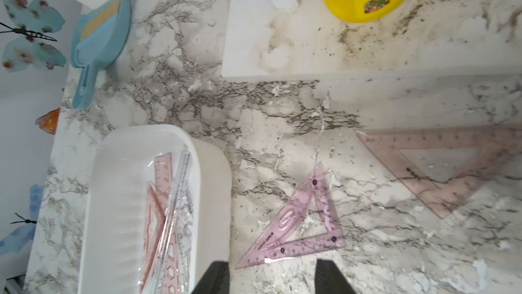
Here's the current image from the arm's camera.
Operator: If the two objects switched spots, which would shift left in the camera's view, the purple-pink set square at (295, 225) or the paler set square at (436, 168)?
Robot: the paler set square
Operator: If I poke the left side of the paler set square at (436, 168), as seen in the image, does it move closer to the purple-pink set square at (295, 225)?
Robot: no
